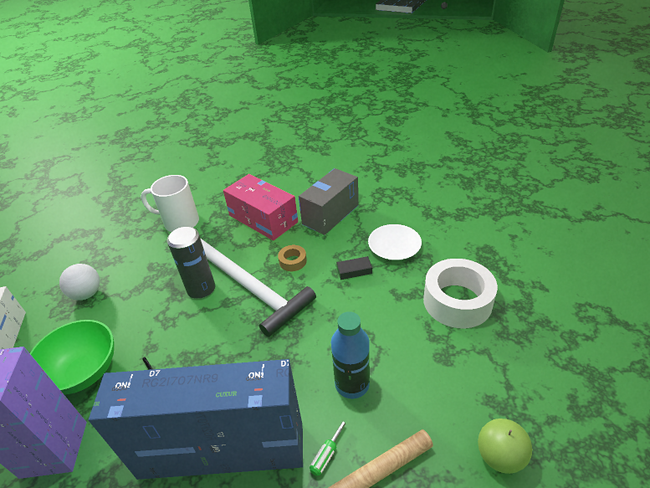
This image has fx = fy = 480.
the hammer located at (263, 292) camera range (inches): 32.9
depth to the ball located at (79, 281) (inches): 33.2
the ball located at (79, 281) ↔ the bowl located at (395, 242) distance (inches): 23.1
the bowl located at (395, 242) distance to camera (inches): 36.9
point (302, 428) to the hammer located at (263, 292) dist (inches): 10.0
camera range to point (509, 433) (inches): 22.9
